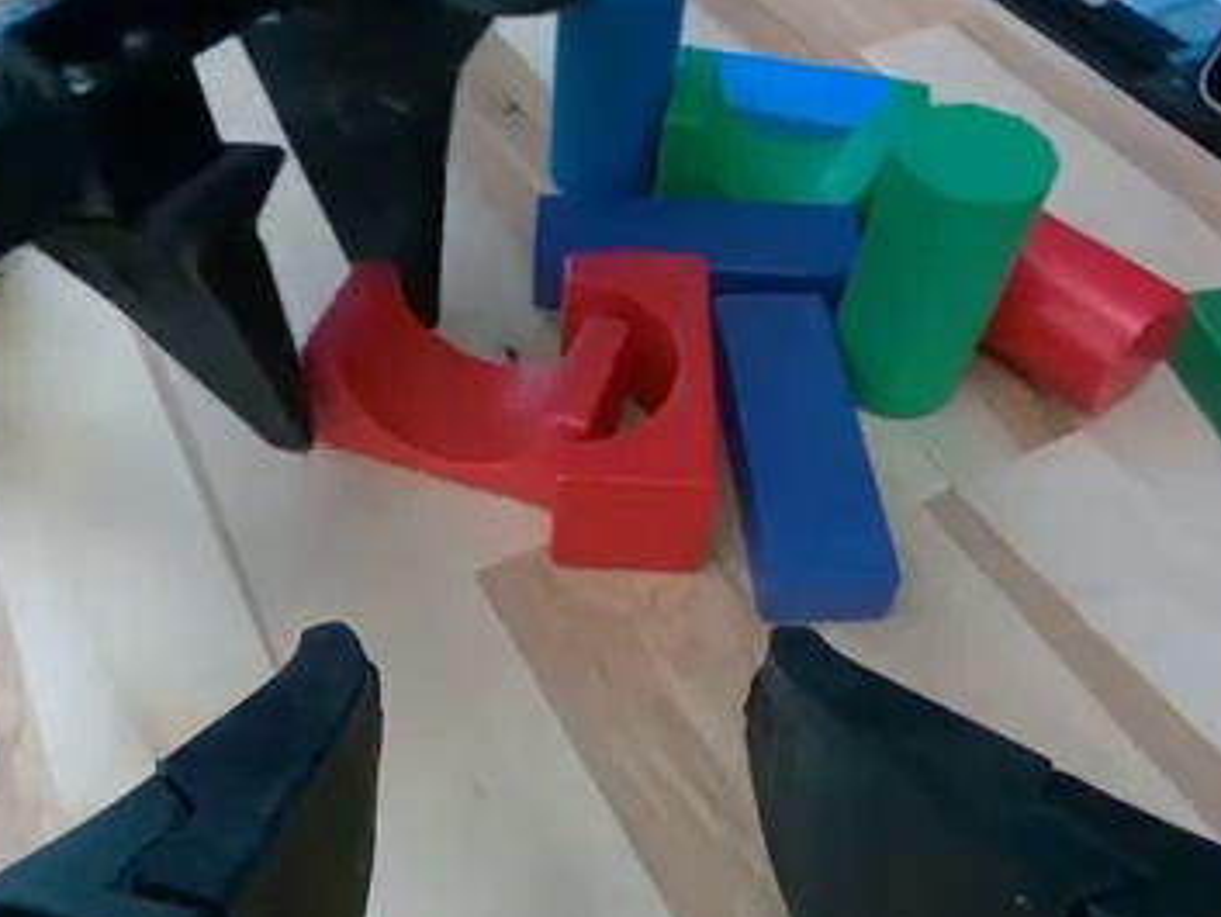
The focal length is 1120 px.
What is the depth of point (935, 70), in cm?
31.8
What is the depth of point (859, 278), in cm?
22.8
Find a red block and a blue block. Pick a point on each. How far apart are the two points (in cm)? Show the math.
Red block: pixel (1087, 320), depth ≈ 22.8 cm
Blue block: pixel (811, 503), depth ≈ 21.3 cm
Offset across the image ≈ 7.2 cm
Depth offset = 22.8 - 21.3 = 1.5 cm
Straight-line distance = √(offset across the image² + depth offset²) = √(7.2² + 1.5²) = 7.4 cm
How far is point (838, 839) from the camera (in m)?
0.085
